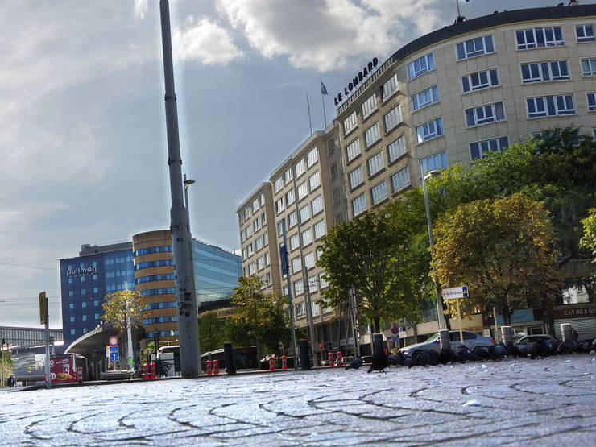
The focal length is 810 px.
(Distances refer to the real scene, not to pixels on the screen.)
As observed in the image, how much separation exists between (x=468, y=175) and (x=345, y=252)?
10869 millimetres

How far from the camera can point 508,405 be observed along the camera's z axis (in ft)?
20.3

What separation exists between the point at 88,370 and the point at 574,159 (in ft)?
123

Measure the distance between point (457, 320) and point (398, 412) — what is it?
54762mm

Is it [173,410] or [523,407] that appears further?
[173,410]

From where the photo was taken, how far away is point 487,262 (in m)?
37.6

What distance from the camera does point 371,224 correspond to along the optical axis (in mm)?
47551

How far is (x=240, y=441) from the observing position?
4755mm

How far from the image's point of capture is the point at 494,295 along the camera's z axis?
122 feet

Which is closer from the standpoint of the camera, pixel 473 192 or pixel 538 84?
pixel 473 192

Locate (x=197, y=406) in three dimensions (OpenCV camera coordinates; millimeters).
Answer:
(-1041, 1897, 8359)

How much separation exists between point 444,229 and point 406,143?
27.7m

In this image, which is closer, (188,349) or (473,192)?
(188,349)

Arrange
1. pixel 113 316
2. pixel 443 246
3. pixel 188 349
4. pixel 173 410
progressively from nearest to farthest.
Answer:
pixel 173 410 < pixel 188 349 < pixel 443 246 < pixel 113 316

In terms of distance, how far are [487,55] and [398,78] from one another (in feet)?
26.3

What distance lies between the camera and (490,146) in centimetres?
6107

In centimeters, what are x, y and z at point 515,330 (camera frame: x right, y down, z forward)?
(1584, 787, 6090)

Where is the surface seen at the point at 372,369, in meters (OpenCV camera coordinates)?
(1.71, 3.37, 18.95)

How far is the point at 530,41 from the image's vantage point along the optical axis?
207 ft

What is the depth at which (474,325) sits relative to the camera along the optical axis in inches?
2385

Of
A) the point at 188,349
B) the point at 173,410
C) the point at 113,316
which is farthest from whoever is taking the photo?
the point at 113,316

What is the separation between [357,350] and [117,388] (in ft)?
78.2

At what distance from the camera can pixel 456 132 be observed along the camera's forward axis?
203ft
